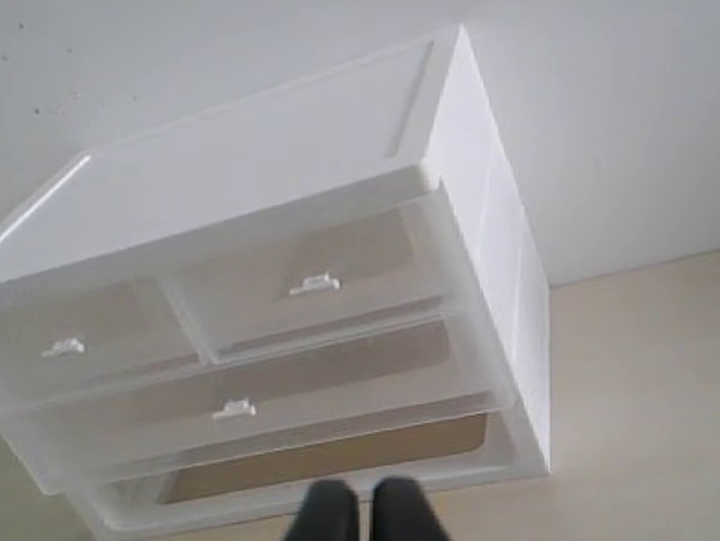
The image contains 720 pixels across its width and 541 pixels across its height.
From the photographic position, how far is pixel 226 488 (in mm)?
693

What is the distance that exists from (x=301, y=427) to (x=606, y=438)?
0.659ft

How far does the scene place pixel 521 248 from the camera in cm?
68.5

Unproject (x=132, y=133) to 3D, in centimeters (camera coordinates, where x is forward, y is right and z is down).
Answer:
(77.1, -19.1, -11.4)

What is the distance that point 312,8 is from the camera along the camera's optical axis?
68.5 cm

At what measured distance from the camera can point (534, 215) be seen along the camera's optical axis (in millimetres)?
744

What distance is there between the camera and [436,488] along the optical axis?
61.3 centimetres

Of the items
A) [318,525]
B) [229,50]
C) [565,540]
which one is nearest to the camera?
[318,525]

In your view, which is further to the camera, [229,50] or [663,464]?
[229,50]

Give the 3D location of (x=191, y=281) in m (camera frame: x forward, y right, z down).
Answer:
(0.543, -0.101, 0.007)

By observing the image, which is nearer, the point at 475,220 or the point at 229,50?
the point at 475,220

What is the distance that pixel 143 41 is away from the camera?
2.380 feet

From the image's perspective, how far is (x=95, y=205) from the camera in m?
0.637

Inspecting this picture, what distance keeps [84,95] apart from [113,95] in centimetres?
2.6

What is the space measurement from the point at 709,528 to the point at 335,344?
240 mm

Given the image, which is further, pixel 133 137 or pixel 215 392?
pixel 133 137

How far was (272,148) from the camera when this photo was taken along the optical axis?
595 millimetres

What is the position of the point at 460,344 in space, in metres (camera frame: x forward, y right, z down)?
(0.543, 0.060, 0.044)

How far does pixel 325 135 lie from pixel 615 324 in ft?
0.930

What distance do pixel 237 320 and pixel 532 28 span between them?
0.305m

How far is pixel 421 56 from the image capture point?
65.3cm

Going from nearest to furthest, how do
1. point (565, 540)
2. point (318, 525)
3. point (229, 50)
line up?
point (318, 525) → point (565, 540) → point (229, 50)

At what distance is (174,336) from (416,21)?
294 millimetres
